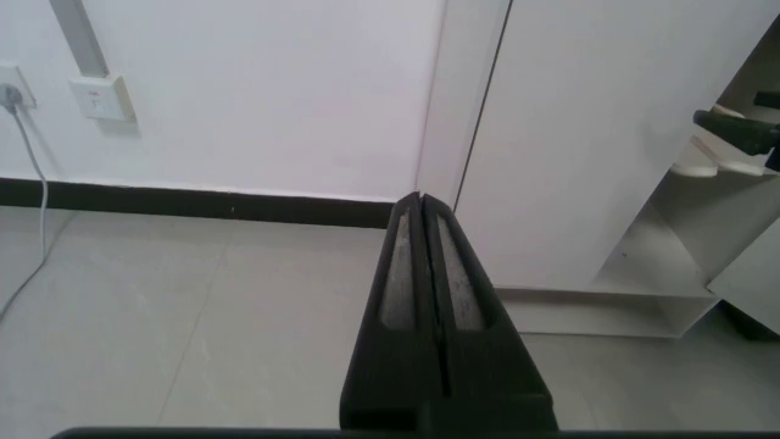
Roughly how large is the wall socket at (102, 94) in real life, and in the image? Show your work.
Actual size ~ 8.0 cm
Opposite edges: (102, 77), (102, 120)
Apparent size = 120 - 77 = 43 px
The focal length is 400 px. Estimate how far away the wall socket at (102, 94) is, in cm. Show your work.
Distance from the camera = focal length * actual size / apparent size = 400 * 8.0 / 43 = 74.4 cm
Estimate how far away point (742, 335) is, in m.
0.89
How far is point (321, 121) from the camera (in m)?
0.79
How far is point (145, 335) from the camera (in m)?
0.72
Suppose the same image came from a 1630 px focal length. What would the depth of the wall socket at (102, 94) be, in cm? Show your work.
Distance from the camera = focal length * actual size / apparent size = 1630 * 8.0 / 43 = 303.3 cm
